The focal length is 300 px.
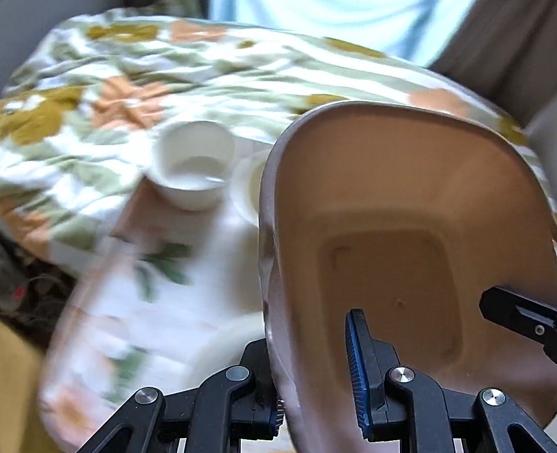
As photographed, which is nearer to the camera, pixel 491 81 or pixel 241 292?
pixel 241 292

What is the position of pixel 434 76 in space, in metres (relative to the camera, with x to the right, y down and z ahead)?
(0.596, -0.611, 0.987)

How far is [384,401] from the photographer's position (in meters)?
0.062

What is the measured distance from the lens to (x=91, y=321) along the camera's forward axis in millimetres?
253

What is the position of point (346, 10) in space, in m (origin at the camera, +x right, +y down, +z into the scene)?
(0.277, -1.024, 1.139)

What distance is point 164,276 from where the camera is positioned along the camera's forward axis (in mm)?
294

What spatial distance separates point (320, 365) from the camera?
0.393 ft

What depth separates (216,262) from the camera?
0.310 meters

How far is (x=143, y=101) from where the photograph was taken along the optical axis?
0.739m

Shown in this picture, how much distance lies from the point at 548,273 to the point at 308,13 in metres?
1.510

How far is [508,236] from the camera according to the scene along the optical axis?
0.416 ft

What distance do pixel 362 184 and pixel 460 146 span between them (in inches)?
2.03

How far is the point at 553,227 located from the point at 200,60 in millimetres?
957

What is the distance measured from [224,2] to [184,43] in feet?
1.957

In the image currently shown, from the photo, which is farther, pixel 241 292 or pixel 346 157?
pixel 241 292

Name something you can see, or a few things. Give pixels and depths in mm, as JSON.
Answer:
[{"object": "white bowl", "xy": [195, 171], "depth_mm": 372}, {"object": "quilt", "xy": [134, 88], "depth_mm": 758}, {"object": "tan dish", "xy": [399, 215], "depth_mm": 148}]

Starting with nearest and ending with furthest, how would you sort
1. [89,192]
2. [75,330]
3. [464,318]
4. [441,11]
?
1. [464,318]
2. [75,330]
3. [89,192]
4. [441,11]

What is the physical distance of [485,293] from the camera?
0.120 m
